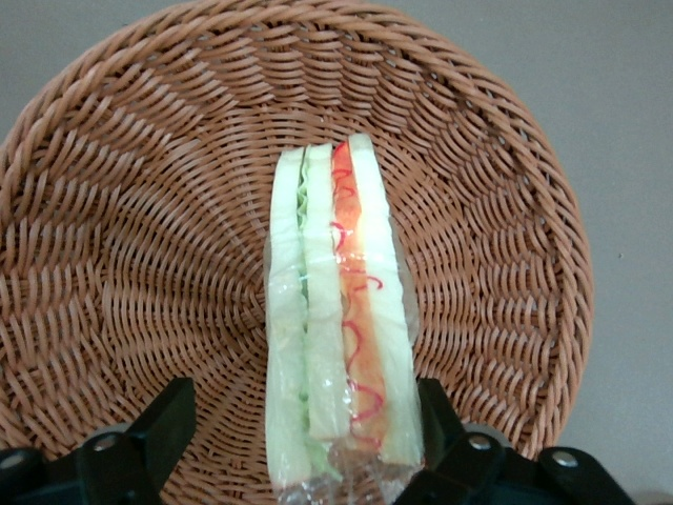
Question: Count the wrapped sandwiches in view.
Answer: One

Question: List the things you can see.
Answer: Wrapped sandwich, wicker basket, black gripper jaws, grey surface

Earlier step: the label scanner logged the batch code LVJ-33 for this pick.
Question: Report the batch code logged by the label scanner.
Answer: The logged batch code was LVJ-33.

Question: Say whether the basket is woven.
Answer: Yes, it is.

Question: I'd like to know the distance between the basket located at (x=126, y=210) and the wrapped sandwich wedge located at (x=334, y=327). Answer in cm. Just the number.
Answer: 15.6

